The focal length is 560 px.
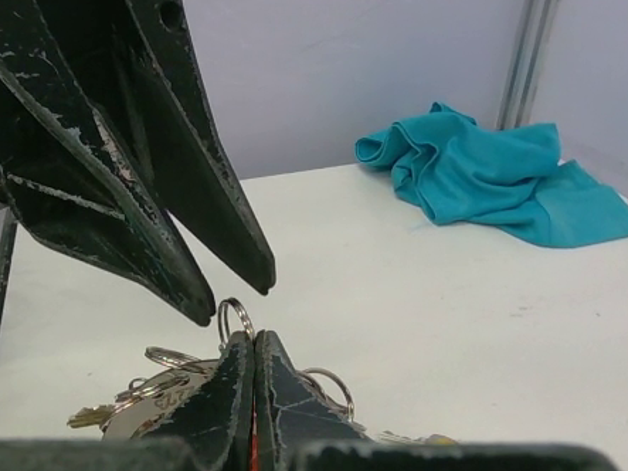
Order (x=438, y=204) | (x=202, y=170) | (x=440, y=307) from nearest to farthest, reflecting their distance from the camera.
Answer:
(x=202, y=170) < (x=440, y=307) < (x=438, y=204)

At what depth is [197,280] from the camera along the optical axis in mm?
144

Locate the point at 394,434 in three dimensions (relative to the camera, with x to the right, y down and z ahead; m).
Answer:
(0.056, 0.139, 0.383)

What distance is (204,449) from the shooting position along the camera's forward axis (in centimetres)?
7.0

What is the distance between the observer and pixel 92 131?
0.450 feet

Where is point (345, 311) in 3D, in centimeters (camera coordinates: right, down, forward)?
(2.7, 6.8, 49.4)

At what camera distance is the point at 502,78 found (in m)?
0.842

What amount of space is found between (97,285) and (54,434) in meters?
0.176

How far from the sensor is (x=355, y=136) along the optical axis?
0.804m

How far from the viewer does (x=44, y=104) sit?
0.429 feet

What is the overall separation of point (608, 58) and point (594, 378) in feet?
1.458

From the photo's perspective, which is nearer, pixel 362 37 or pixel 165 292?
pixel 165 292

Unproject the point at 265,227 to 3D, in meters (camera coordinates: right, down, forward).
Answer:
(-0.054, -0.008, 0.612)

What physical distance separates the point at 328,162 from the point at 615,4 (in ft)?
1.264

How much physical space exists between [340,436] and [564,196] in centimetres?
65.1

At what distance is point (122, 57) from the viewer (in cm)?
16.0

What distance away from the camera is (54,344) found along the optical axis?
448 mm

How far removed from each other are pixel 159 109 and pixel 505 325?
405mm

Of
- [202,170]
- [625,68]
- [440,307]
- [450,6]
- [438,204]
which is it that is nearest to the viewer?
[202,170]

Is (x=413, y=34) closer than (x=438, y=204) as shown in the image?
No

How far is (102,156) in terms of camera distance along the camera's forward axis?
137 millimetres

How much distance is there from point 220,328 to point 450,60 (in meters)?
0.539

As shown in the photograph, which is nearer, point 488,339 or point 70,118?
point 70,118
